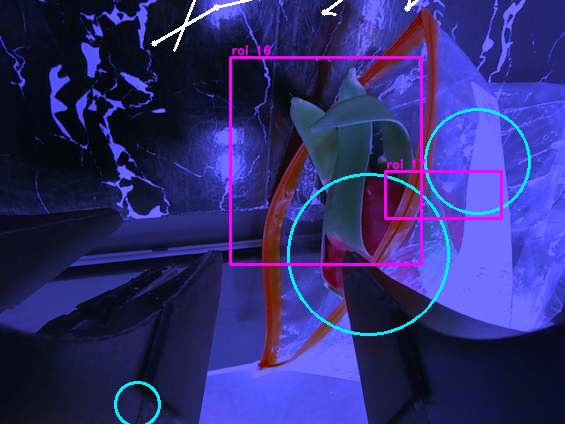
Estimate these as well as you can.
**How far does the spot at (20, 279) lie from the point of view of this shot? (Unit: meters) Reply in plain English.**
That's 0.145 m.

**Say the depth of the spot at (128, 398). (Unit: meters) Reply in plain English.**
That's 0.064 m.

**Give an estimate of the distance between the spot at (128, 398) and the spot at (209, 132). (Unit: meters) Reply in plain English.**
About 0.147 m.

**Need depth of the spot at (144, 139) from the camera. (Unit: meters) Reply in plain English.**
I'd say 0.181 m.

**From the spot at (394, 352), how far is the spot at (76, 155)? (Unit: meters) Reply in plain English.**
Around 0.175 m.

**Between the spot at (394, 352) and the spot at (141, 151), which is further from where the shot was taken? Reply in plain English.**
the spot at (141, 151)

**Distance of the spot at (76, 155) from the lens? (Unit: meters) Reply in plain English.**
Around 0.176 m.

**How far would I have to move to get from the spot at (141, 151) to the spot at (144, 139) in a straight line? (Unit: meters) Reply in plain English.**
My estimate is 0.007 m.

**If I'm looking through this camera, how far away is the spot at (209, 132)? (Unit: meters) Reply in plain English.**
0.187 m.

